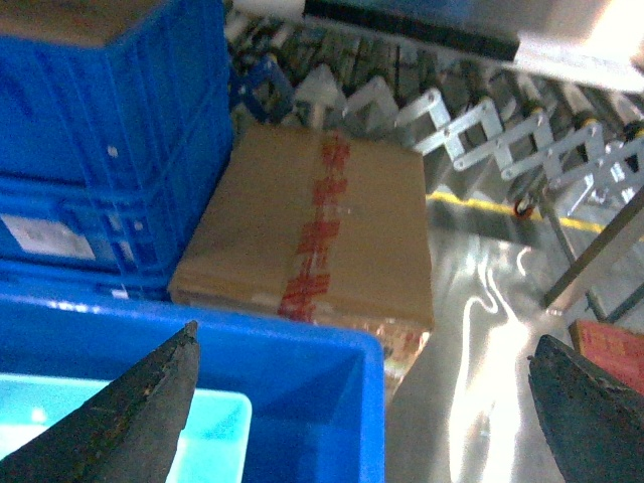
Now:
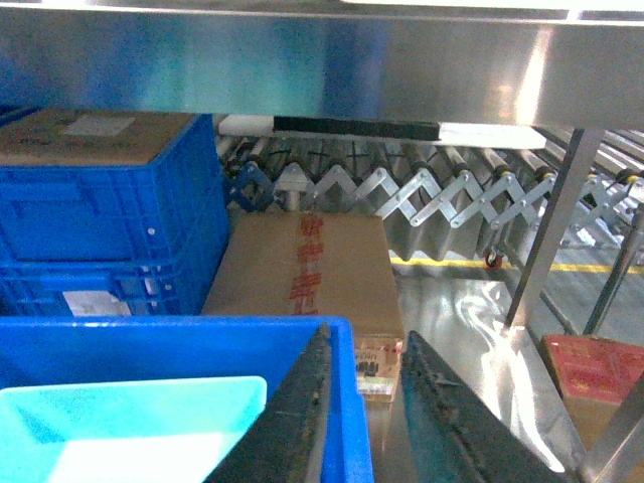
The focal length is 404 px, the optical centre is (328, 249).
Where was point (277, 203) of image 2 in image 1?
[296, 115]
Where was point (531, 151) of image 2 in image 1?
[624, 95]
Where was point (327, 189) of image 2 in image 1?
[361, 107]
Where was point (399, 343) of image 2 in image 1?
[426, 333]
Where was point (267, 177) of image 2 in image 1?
[287, 80]
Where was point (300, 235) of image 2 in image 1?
[319, 166]
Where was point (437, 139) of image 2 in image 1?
[511, 60]
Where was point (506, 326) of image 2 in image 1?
[541, 307]
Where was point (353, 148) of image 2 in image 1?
[398, 54]
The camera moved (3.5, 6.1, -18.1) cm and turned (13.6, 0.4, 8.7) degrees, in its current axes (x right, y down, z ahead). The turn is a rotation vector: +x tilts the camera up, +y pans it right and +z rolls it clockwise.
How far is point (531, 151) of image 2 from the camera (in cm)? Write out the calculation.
Match in image 1: (624, 95)
Lens distortion: small
Corrected for the turn = (624, 95) rotated by (-13.6, -0.4, -8.7) degrees = (582, 159)
Parallax in x = 582 - 531 = 51 px
Pixels from centre = 582 - 328 = 254 px
Depth = (focal length × move right - pixels from centre × move ahead) / parallax = (404 × 3.5 - 254 × (-18.1)) / 51 = (1414 - (-4597.4)) / 51 = 6011.4 / 51 = 117.9 cm
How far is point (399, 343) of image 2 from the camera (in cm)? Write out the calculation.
Match in image 1: (426, 333)
Lens distortion: small
Corrected for the turn = (426, 333) rotated by (-13.6, -0.4, -8.7) degrees = (451, 422)
Parallax in y = 422 - 343 = 79 px
Pixels from centre = 422 - 249 = 173 px
Depth = (focal length × move down - pixels from centre × move ahead) / parallax = (404 × 6.1 - 173 × (-18.1)) / 79 = (2464.4 - (-3131.3)) / 79 = 5595.7 / 79 = 70.8 cm
